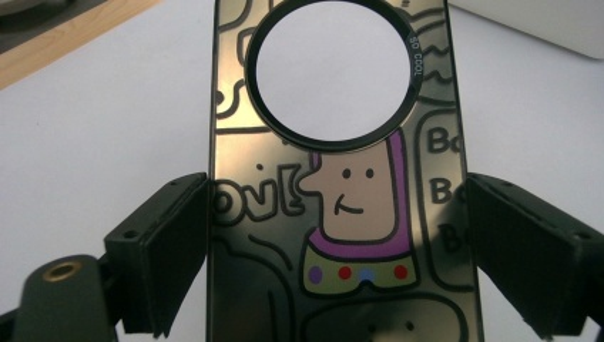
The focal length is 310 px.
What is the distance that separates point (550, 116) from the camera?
0.230 metres

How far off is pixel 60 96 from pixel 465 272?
0.339 metres

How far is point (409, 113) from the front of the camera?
0.088m

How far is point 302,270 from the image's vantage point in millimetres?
82

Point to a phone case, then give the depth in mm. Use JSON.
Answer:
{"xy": [342, 214], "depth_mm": 84}

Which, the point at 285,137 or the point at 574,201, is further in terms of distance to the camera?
the point at 574,201

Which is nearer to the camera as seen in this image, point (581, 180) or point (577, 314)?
point (577, 314)

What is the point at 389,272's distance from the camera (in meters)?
0.081

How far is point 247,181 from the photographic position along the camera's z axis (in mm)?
87

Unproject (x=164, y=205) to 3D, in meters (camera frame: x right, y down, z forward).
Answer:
(-0.032, 0.008, 0.072)

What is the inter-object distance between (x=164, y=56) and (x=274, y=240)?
0.274 m

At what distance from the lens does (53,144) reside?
249mm

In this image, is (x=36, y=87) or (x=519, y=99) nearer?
(x=519, y=99)

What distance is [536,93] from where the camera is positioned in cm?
24.2

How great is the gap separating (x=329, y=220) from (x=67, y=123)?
0.276 m

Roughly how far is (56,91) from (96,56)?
5.1 centimetres

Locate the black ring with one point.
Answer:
[412,53]

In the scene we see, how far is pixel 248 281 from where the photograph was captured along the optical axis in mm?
83

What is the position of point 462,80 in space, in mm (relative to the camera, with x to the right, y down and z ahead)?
(132, -75, 254)
